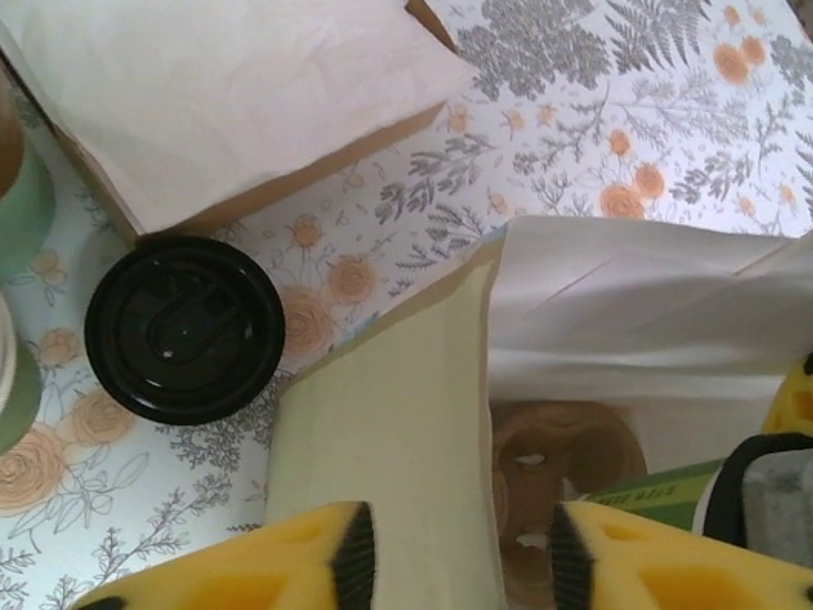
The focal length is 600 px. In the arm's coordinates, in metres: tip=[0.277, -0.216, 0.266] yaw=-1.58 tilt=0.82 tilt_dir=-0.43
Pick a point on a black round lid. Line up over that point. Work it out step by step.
Black round lid: pixel (186, 315)
Spot straight below the gripper: (273, 498)
Gap right in the image ≈ -0.051 m
Gap up in the image ≈ 0.089 m
Image right, in the arm's axes = (cos(yaw), sin(yaw)) = (cos(-1.58), sin(-1.58)) = (-0.009, -1.000)
Image up, in the arm's axes = (-sin(yaw), cos(yaw)) = (1.000, -0.009)
Move = gap right · image right + gap up · image up = -0.051 · (-0.009, -1.000) + 0.089 · (1.000, -0.009) = (0.089, 0.050) m
New position = tip + move = (0.277, -0.216) + (0.089, 0.050) = (0.366, -0.166) m
Length of the move = √(0.089² + 0.050²) = 0.102 m
Lined up to begin with (within 0.02 m)? 0.102 ≥ 0.02, so no
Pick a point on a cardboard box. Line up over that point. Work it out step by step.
Cardboard box: pixel (226, 212)
Spot straight below the gripper: (273, 498)
Gap right in the image ≈ -0.037 m
Gap up in the image ≈ 0.144 m
Image right, in the arm's axes = (cos(yaw), sin(yaw)) = (cos(-1.58), sin(-1.58)) = (-0.009, -1.000)
Image up, in the arm's axes = (-sin(yaw), cos(yaw)) = (1.000, -0.009)
Move = gap right · image right + gap up · image up = -0.037 · (-0.009, -1.000) + 0.144 · (1.000, -0.009) = (0.144, 0.036) m
New position = tip + move = (0.277, -0.216) + (0.144, 0.036) = (0.421, -0.180) m
Length of the move = √(0.144² + 0.036²) = 0.148 m
Lined up to begin with (within 0.02 m)? 0.148 ≥ 0.02, so no
